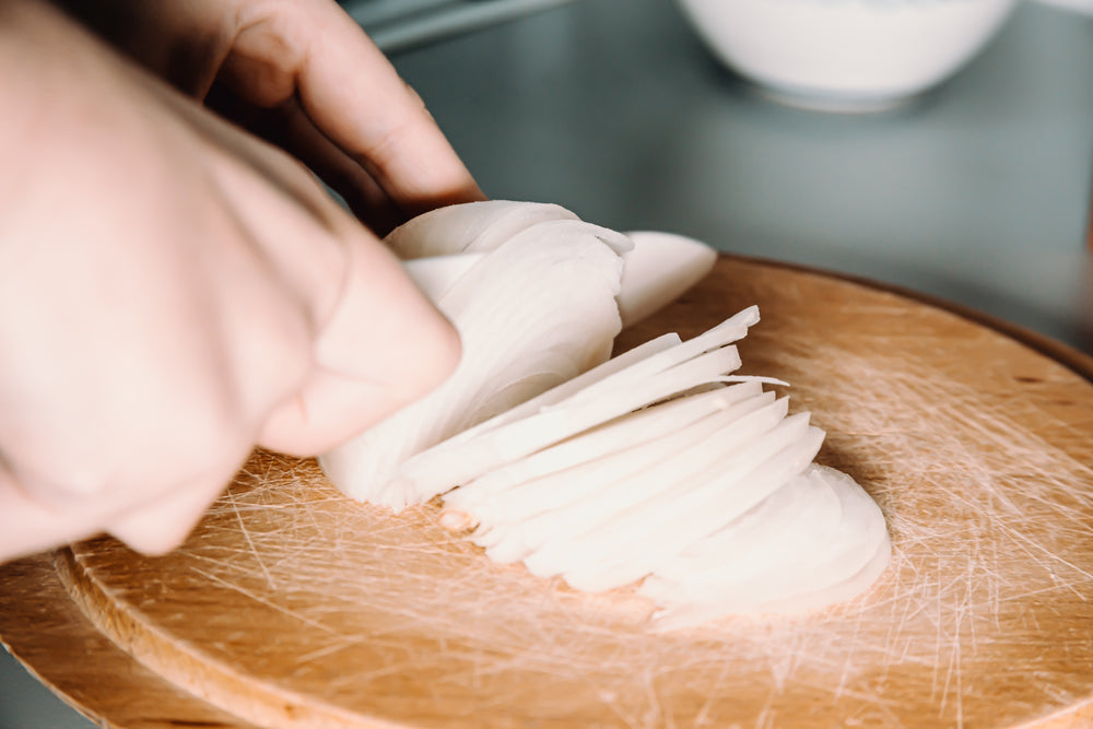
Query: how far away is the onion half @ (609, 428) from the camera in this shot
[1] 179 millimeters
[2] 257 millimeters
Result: 2
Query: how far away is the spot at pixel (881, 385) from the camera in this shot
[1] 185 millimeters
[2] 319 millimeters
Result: 2
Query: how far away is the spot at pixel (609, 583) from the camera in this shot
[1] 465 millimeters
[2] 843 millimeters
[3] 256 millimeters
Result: 3
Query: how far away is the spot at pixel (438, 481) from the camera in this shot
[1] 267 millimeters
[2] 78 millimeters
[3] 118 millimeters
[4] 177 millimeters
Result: 1
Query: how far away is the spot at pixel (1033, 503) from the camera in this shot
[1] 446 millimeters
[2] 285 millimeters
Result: 2
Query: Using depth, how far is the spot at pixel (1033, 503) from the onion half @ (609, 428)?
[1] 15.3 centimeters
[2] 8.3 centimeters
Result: 2
